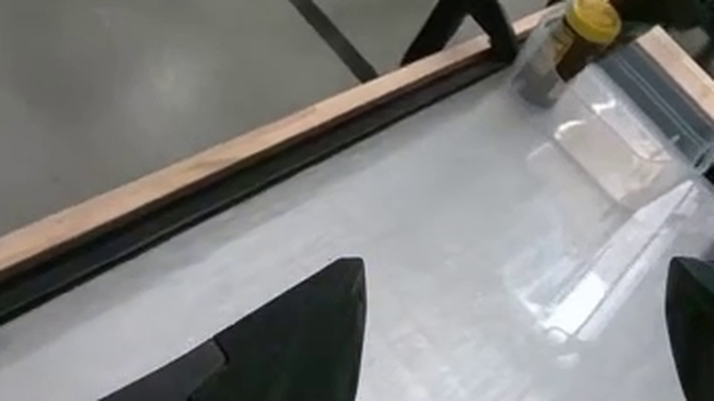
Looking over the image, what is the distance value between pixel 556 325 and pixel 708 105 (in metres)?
0.430

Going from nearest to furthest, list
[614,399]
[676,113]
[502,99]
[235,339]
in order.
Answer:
[235,339]
[614,399]
[502,99]
[676,113]

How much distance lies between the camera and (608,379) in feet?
1.528

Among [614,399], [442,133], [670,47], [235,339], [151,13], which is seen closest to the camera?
[235,339]

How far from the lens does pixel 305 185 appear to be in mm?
469

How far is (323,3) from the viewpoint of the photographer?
1.882m

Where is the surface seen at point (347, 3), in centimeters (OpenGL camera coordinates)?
(-2.1, 58.1, -192.0)

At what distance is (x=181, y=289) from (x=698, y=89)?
0.651 meters

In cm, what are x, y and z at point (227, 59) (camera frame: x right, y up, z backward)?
(-30.7, 34.5, -164.1)

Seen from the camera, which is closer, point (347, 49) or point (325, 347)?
point (325, 347)

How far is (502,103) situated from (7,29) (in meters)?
1.256

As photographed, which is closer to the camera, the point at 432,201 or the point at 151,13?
the point at 432,201

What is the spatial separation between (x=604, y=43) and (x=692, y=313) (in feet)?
1.613

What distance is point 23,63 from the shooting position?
1444mm

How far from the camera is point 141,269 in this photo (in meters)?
0.398

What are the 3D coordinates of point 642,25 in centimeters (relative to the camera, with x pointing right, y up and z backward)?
(24.9, 15.4, -53.2)

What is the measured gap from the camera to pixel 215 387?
0.221 feet

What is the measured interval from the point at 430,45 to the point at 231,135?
0.929 m

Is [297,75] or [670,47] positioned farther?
[297,75]

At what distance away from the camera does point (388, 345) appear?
0.424m

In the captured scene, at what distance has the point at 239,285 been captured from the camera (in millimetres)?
413

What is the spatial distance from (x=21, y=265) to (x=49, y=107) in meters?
1.154

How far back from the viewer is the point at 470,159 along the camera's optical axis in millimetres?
538
